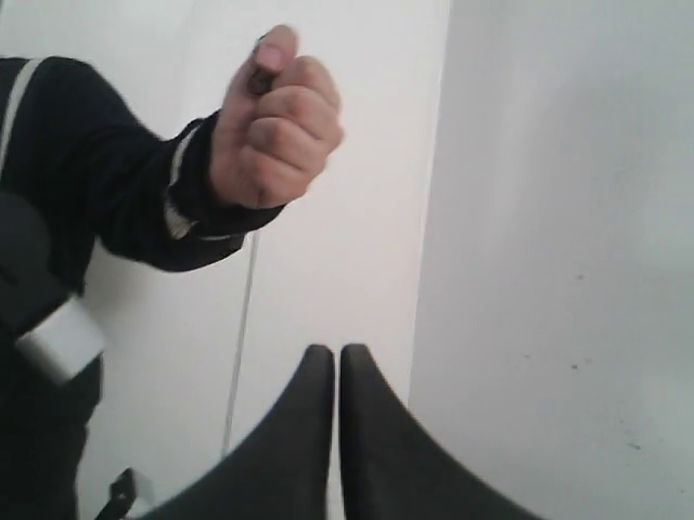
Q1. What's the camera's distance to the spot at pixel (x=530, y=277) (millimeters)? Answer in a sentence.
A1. The depth of the spot at pixel (x=530, y=277) is 763 millimeters.

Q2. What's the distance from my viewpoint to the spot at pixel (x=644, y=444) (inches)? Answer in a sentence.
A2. Relative to the camera, the spot at pixel (x=644, y=444) sits at a depth of 25.1 inches.

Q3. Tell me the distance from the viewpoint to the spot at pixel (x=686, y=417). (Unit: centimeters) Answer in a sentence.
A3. Along the camera's viewing axis, the spot at pixel (x=686, y=417) is 61.1 centimeters out.

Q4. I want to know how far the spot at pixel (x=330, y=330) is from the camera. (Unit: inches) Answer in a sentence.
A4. From the lens, the spot at pixel (x=330, y=330) is about 31.2 inches away.

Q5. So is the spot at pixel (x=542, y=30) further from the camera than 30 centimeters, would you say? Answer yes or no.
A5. yes

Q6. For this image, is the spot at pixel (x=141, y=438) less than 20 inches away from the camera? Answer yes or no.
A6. no

